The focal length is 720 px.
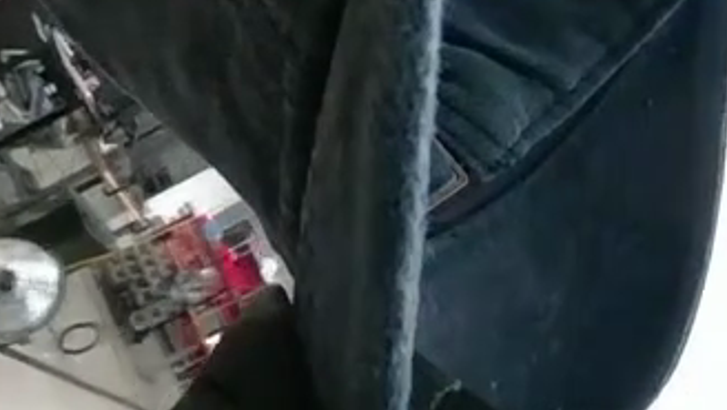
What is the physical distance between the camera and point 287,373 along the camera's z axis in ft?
0.26

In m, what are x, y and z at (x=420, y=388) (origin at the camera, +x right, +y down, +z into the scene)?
(0.006, 0.019, 0.076)

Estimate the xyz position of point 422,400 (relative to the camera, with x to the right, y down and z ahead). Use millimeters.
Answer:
(6, 20, 74)

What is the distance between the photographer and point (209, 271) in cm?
397.8

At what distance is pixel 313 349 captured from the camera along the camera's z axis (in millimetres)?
81

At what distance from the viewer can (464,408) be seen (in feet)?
0.24

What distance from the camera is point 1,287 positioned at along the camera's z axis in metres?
2.77

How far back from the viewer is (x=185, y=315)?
13.032ft

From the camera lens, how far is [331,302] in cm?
7.8

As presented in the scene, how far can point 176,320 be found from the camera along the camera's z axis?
3960 millimetres

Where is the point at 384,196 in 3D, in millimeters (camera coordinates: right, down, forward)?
(2, -1, 73)

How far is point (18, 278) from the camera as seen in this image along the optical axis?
110.20 inches
